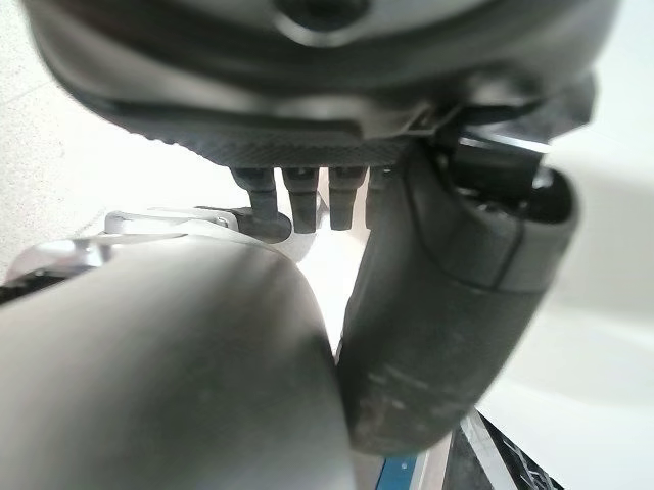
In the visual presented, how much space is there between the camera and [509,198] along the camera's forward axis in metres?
0.05

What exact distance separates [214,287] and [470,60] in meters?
0.08

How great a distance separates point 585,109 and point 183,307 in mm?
96

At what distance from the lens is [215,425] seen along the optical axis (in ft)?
0.20

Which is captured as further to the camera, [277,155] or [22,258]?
[22,258]

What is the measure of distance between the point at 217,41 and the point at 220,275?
0.229ft

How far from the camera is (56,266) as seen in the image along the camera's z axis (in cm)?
9.4

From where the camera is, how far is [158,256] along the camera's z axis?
3.87 inches

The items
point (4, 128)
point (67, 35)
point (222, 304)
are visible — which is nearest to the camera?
point (67, 35)

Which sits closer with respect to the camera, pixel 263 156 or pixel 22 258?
pixel 263 156

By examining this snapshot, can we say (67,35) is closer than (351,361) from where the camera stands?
Yes

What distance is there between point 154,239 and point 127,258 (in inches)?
0.49

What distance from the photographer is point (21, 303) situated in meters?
0.07

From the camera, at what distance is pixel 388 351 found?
6.7 cm

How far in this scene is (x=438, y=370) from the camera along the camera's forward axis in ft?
0.21

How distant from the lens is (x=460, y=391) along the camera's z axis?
0.224 ft

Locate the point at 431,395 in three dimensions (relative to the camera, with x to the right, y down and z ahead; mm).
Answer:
(20, 31, 70)

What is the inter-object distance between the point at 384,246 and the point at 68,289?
81 mm

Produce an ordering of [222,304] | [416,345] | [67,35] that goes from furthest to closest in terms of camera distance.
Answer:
[222,304]
[416,345]
[67,35]

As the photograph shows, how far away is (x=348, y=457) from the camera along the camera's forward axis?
0.08m

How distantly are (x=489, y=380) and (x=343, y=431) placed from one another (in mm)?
39

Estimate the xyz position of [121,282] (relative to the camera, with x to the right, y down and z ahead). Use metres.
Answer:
(-0.061, 0.007, 0.086)

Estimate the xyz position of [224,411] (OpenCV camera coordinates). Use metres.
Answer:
(-0.024, 0.032, 0.064)
